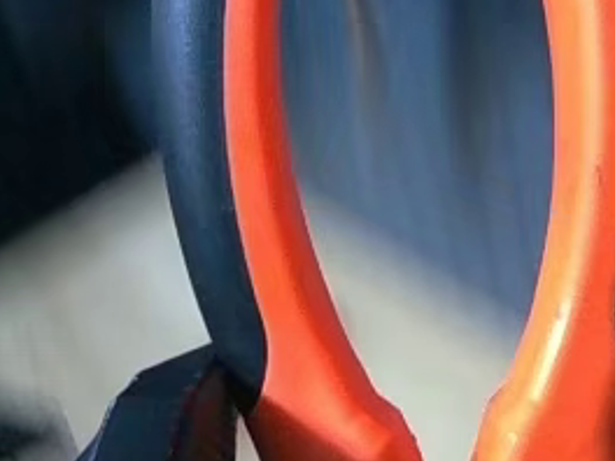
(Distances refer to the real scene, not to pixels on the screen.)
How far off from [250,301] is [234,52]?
0.081 ft

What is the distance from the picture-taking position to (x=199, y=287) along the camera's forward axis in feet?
0.30

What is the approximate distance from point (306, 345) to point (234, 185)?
17mm

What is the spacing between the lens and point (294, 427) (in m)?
0.09

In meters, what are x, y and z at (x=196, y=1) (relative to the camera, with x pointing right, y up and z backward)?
(-0.011, 0.023, -0.093)

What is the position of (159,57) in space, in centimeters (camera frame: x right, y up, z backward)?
(-1.5, 1.7, -9.4)

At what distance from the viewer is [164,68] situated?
94 millimetres

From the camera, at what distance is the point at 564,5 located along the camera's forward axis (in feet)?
0.30

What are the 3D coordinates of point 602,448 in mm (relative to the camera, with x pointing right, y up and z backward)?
(28, -21, -86)

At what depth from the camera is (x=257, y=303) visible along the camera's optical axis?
0.09 meters

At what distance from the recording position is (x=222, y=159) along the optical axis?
0.09 metres

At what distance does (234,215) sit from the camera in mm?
91

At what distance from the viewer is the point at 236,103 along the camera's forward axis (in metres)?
0.09

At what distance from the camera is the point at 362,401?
0.295ft
